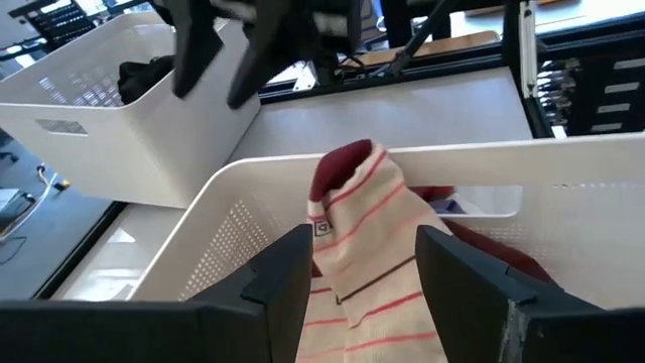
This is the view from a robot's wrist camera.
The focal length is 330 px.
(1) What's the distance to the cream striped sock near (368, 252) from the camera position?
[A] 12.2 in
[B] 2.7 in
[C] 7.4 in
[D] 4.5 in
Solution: C
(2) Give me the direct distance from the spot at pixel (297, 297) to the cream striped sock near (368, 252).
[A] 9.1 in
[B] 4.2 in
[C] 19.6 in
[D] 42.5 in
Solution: B
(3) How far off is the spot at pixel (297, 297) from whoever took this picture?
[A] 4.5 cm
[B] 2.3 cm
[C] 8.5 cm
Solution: C
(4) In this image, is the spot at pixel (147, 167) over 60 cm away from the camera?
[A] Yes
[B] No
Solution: B
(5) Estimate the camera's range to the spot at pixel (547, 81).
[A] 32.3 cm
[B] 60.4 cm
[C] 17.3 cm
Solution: B
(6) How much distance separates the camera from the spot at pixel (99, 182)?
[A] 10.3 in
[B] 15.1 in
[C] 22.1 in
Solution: C
